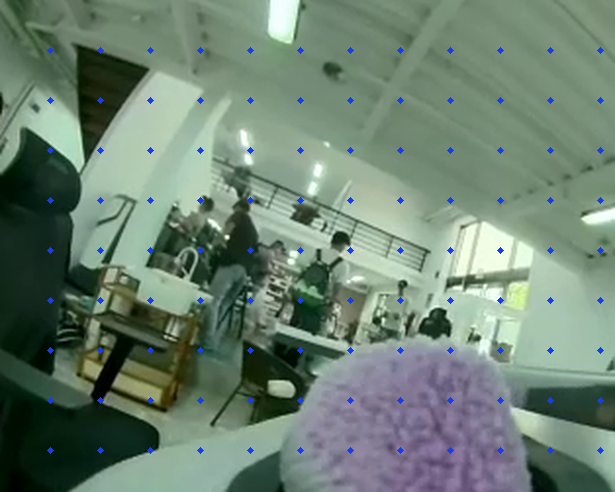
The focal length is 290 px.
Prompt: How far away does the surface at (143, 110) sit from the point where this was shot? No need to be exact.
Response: That's 3.2 meters.

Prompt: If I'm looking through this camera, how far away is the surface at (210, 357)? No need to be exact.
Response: Approximately 2.7 meters.

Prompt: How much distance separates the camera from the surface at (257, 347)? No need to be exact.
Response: It's about 2.0 meters away.

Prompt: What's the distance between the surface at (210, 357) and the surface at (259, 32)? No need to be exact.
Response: Estimated: 2.9 meters.

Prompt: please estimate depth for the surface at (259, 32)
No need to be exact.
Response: It's roughly 2.3 meters from the lens.

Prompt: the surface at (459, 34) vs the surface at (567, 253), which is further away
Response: My answer is the surface at (567, 253).

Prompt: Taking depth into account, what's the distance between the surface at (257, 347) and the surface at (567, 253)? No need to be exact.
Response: About 4.3 meters.

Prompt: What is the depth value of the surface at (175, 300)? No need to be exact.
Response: About 2.1 meters from the camera.

